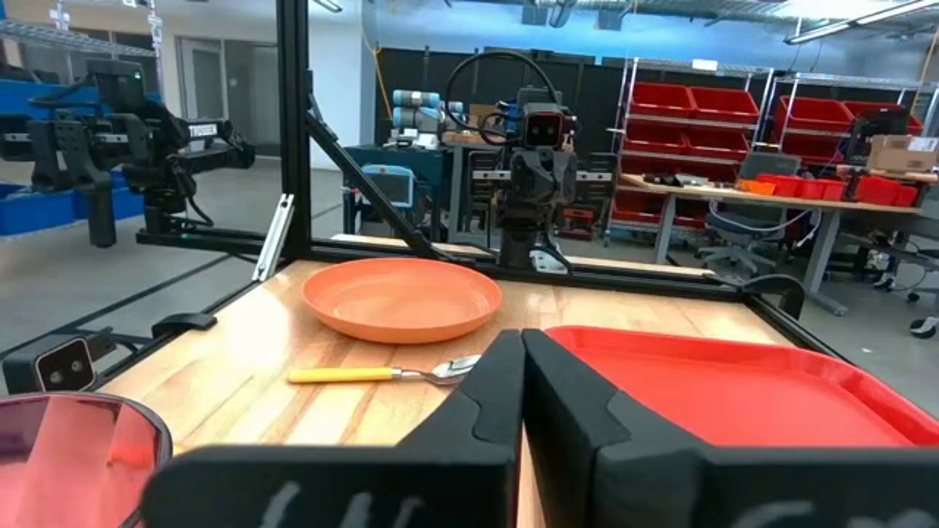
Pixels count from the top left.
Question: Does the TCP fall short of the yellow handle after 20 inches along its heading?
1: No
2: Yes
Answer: 1

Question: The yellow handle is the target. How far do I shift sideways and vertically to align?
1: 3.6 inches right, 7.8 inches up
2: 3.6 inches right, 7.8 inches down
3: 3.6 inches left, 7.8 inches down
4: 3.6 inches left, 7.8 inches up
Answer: 3

